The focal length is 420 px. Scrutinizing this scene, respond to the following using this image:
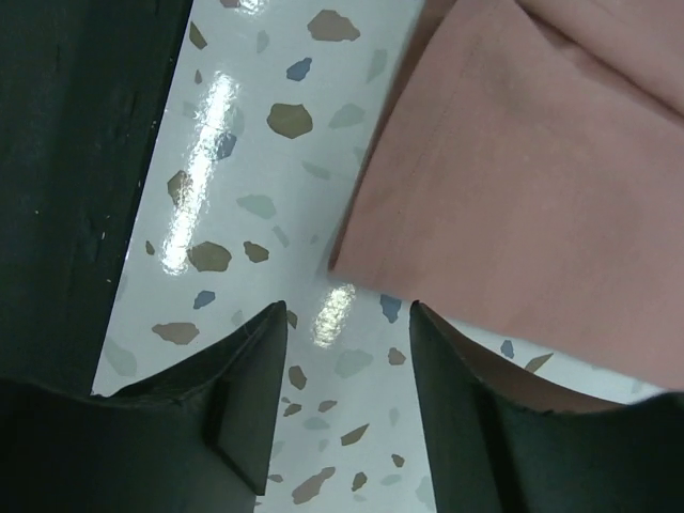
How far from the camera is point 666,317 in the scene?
228 millimetres

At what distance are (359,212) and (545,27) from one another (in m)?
0.110

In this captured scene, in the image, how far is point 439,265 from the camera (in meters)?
0.205

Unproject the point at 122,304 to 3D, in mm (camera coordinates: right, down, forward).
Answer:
(-105, 19, 192)

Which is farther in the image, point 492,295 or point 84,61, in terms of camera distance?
point 492,295

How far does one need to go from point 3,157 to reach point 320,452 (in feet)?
0.652

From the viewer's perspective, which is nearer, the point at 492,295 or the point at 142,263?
the point at 142,263

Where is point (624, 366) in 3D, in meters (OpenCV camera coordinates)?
(0.154, 0.058, 0.234)

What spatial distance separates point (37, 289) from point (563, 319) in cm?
25.4

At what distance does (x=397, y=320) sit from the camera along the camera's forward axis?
211 mm

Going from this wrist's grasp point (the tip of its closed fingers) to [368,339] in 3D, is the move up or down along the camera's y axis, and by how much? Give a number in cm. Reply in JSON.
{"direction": "down", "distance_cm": 2.0}

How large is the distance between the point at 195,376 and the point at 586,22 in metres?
0.201

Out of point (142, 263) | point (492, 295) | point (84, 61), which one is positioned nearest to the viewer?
point (84, 61)

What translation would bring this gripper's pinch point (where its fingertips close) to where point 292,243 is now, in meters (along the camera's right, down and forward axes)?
(-0.025, -0.027, 0.044)

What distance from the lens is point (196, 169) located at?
180 mm

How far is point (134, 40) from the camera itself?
0.162 m

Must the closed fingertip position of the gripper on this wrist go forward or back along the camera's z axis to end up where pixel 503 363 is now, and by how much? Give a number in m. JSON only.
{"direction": "back", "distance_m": 0.058}

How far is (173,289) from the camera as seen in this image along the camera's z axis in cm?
19.3

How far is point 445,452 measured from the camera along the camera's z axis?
94 mm

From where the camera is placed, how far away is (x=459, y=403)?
8.2 cm

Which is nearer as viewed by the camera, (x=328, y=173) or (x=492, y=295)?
(x=328, y=173)

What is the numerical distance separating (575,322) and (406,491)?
134 millimetres

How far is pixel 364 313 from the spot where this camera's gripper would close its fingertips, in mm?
59

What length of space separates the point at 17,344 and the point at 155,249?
0.077 metres

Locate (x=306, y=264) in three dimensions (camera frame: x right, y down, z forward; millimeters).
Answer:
(-21, 1, 197)

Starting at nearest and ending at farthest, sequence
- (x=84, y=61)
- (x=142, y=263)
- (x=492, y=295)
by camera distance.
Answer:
(x=84, y=61), (x=142, y=263), (x=492, y=295)

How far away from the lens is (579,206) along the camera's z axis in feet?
0.674
